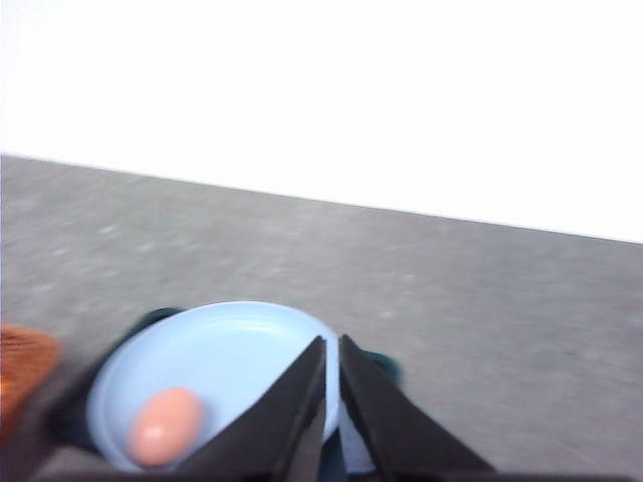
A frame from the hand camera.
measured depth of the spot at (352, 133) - 70.7 centimeters
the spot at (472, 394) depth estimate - 41.2 centimeters
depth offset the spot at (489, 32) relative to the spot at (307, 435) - 52.1 centimeters
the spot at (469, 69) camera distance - 62.8 centimeters
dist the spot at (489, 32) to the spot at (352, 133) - 23.1 centimeters
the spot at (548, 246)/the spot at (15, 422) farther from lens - the spot at (548, 246)
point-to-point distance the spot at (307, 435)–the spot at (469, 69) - 64.0 centimeters
